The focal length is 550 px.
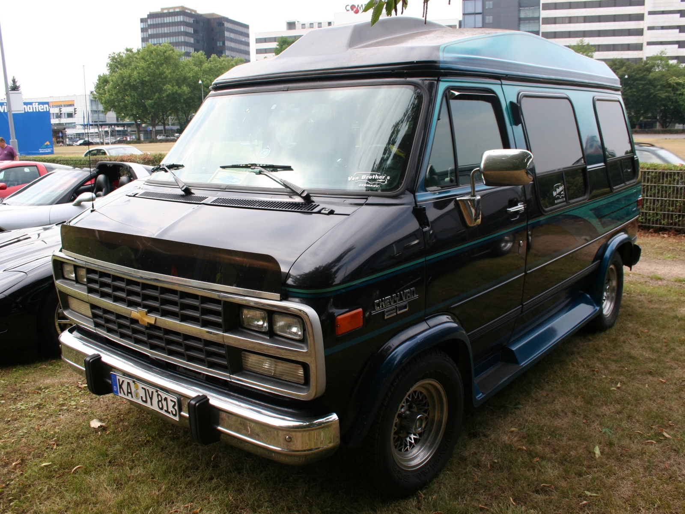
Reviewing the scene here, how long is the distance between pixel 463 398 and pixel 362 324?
113 cm

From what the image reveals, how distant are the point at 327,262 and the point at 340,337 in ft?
1.15

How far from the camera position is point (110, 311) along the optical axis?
328 cm

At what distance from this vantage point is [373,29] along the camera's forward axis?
378 centimetres

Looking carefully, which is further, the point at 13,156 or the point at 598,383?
the point at 13,156

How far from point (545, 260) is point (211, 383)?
274 cm

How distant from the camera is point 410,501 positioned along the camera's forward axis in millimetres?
3076

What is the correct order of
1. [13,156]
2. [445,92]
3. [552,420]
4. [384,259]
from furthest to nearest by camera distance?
[13,156]
[552,420]
[445,92]
[384,259]

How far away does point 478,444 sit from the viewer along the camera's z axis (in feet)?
12.0

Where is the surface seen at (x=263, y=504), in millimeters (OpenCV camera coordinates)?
(-439, 1378, 3043)

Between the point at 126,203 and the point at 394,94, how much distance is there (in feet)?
6.06

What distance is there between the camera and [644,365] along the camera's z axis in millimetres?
4922

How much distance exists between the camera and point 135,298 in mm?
3018

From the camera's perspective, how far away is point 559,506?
3.06 m

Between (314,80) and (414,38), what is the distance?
769 mm

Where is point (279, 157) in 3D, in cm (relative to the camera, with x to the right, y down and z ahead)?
(-39, -61, 336)

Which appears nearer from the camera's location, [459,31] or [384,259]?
[384,259]

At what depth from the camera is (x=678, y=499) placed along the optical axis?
3.11 meters

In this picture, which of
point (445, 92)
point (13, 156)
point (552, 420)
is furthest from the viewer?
point (13, 156)

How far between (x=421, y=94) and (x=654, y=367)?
3471 mm

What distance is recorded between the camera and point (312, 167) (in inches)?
126

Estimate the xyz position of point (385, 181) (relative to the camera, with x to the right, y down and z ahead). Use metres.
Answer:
(0.23, -0.41, 3.00)

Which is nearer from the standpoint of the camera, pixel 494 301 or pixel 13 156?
pixel 494 301
